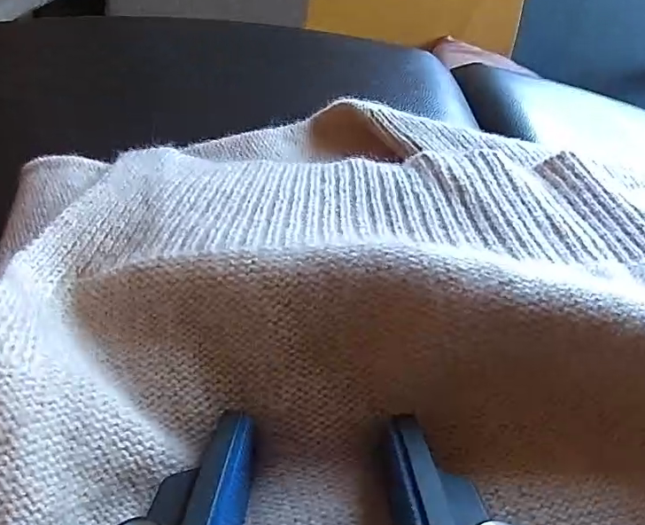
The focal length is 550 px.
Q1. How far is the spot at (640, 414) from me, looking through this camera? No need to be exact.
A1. 11 cm

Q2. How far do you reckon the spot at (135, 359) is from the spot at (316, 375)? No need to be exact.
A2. 4 cm

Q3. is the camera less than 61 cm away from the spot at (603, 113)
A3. yes

